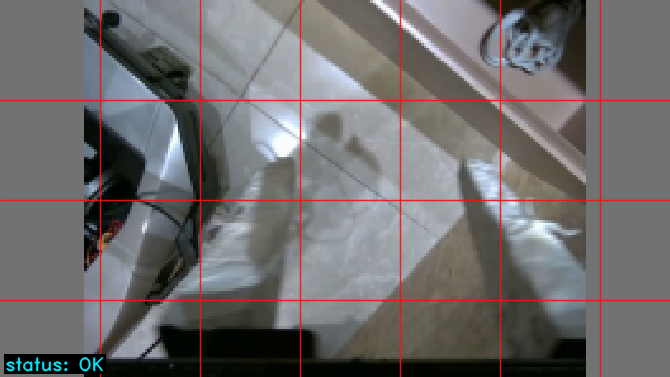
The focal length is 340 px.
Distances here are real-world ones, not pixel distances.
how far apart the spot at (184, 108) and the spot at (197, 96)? Estimated: 21.4 cm.
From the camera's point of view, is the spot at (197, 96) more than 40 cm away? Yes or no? yes
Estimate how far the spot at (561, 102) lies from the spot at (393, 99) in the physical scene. About 31.5 cm.
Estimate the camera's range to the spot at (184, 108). 52.1 cm from the camera.
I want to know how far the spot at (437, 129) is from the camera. Looks like 69.7 cm.
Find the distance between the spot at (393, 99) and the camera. I'd estimate 68.3 cm.
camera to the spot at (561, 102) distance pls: That's 43.8 cm.
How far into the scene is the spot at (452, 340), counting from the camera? The spot at (452, 340) sits about 59.7 cm away.
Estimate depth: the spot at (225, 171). It's 75.9 cm away.
